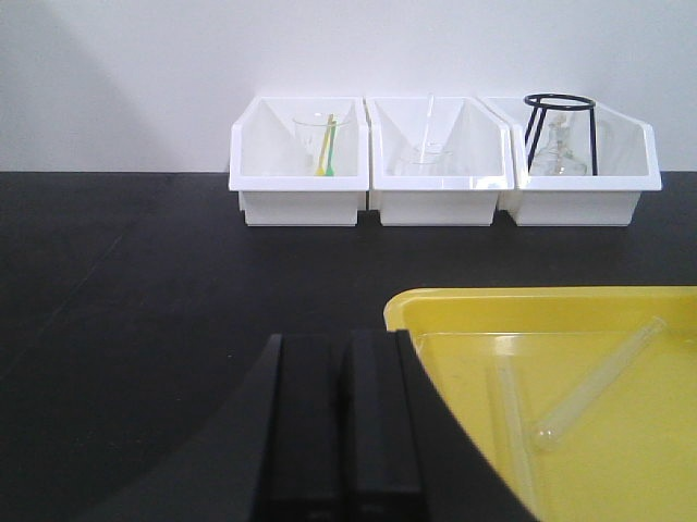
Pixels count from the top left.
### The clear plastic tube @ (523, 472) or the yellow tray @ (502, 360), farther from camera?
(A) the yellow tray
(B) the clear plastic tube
(A)

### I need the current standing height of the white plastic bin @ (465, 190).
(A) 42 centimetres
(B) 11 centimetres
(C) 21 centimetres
(B)

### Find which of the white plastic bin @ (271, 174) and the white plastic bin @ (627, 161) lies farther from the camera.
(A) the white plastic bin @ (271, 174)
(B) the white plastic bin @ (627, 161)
(A)

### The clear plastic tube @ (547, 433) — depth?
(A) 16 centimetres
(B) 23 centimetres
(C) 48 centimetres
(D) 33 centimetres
(D)

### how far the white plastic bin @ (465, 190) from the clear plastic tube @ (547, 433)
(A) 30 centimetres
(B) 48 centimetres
(A)

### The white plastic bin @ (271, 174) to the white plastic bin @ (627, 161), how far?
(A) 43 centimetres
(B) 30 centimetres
(A)

